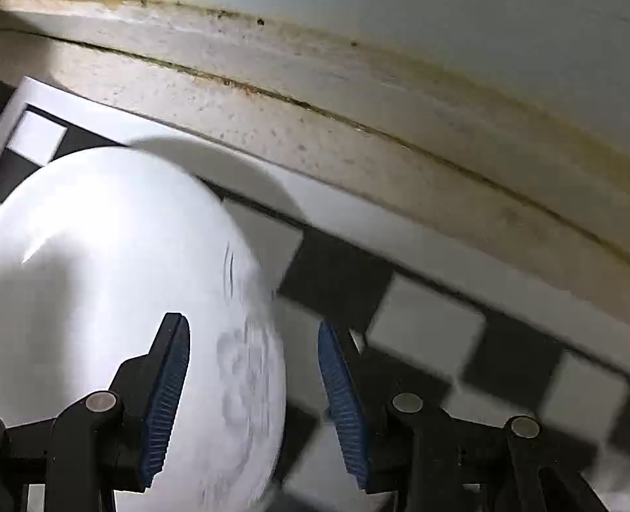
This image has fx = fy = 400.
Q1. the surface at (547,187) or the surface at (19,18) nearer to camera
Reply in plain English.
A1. The surface at (547,187) is the nearer one.

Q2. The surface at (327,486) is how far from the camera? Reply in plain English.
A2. It's roughly 16.1 centimeters from the lens.

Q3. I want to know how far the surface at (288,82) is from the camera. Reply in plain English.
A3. The surface at (288,82) sits about 17.7 centimeters away.

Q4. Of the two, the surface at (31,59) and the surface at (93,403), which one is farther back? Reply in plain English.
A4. Probably the surface at (31,59).

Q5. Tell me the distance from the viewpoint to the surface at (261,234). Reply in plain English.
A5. The surface at (261,234) sits about 18.3 centimeters away.

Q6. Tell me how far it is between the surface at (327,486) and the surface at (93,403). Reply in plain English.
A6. My estimate is 12.8 centimeters.

